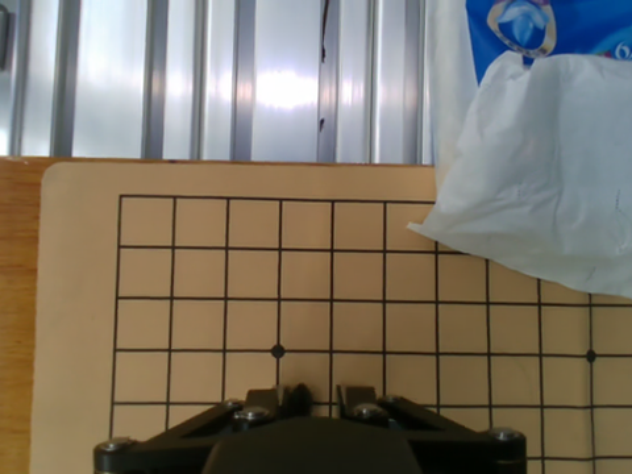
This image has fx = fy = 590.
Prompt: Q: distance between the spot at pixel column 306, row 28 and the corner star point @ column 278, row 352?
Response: 15.2 cm

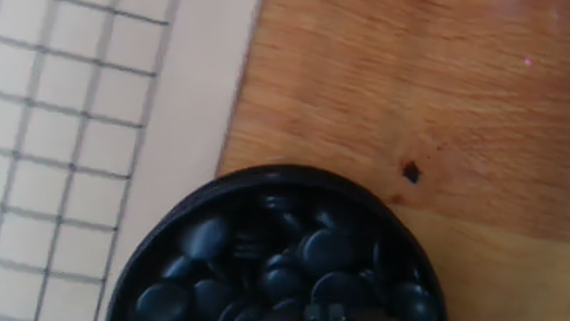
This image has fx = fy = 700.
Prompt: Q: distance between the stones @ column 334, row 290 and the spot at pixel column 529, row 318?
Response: 10.9 cm

